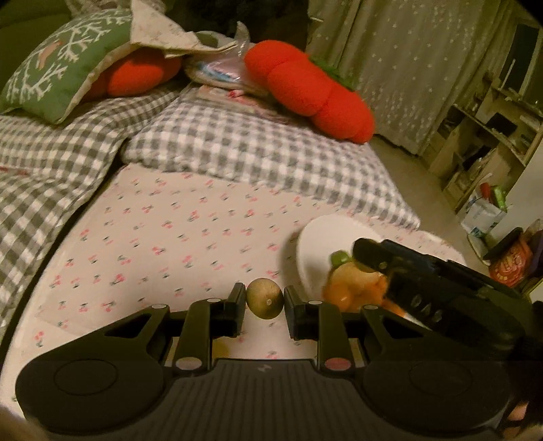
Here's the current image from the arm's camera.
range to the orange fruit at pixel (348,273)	286 millimeters
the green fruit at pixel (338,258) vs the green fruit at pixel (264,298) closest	the green fruit at pixel (264,298)
